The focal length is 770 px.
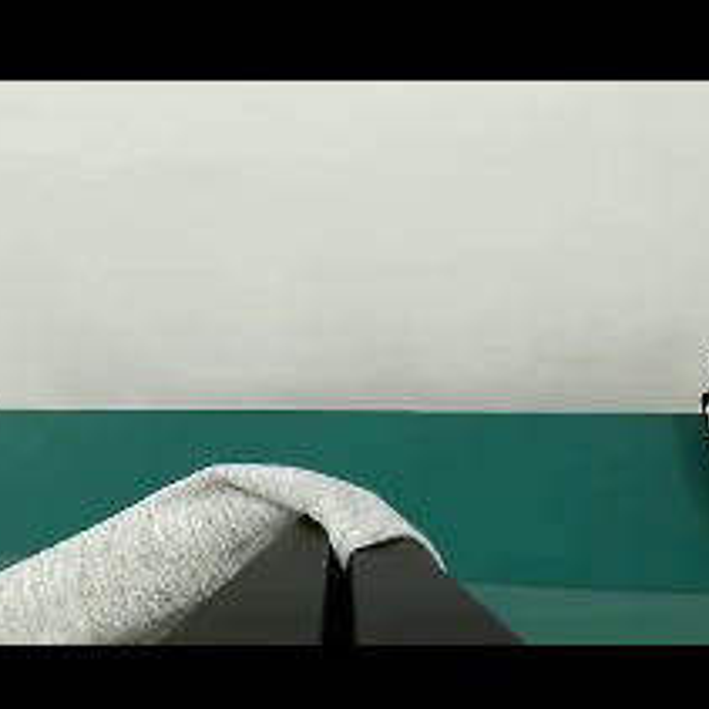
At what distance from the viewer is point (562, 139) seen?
75.8 cm

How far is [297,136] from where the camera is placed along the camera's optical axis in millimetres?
770

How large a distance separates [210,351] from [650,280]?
49.1 cm

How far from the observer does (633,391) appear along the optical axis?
2.969 feet

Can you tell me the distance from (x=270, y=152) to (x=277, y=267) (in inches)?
4.95

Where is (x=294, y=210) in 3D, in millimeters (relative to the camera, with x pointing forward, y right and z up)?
(812, -63, 151)

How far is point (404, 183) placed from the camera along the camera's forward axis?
79.0 cm

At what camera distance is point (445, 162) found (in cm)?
77.6

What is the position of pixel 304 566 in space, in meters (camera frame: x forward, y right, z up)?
(0.127, -0.008, -0.035)

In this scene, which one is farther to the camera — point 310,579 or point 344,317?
point 344,317

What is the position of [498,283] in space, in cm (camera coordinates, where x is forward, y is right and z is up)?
(84.3, 15.4, 7.5)

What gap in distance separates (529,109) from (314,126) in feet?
0.661

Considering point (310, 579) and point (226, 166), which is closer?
point (310, 579)

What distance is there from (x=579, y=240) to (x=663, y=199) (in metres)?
0.083

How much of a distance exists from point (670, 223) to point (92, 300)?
629 millimetres

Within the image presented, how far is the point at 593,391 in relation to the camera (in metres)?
0.909

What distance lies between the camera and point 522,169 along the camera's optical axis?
0.776 metres

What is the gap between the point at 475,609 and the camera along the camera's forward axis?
0.111 meters

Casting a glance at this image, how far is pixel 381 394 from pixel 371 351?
0.208 ft

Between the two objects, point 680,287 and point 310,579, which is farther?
point 680,287

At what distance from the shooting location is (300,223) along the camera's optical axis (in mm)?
820
